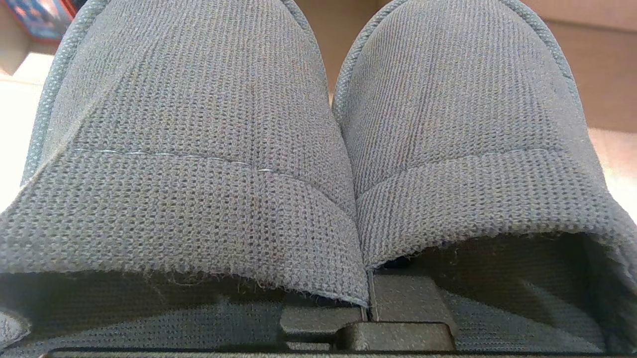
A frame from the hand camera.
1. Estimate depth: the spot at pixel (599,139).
It's roughly 81.5 cm from the lens.
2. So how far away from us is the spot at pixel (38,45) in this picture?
70.6 cm from the camera.
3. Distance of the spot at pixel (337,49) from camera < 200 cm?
yes
